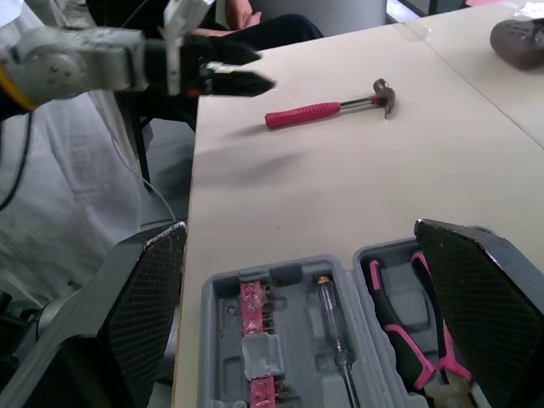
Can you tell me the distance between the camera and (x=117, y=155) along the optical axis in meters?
0.938

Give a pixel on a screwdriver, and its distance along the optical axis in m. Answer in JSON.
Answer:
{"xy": [332, 319], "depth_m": 0.257}

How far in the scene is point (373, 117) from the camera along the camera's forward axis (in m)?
0.445

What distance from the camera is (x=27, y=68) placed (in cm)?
32.6

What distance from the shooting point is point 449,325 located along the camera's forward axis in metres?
0.085

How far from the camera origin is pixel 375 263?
27.8 cm

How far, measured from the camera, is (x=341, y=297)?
26.3 cm

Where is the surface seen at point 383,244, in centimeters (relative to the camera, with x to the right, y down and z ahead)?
(9.5, 3.5, 28.5)

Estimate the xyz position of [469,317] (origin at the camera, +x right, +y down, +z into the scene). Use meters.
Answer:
(0.045, 0.026, 0.076)

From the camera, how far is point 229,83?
37.6 centimetres

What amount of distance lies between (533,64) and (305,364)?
1.644 feet

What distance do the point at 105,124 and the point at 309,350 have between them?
904 millimetres

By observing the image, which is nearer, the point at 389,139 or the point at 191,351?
the point at 191,351

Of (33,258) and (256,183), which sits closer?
(256,183)

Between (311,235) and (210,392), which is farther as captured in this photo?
(311,235)

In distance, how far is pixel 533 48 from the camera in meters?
0.442

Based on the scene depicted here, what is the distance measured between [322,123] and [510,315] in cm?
41.5

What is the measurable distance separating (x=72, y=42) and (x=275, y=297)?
31.6 centimetres
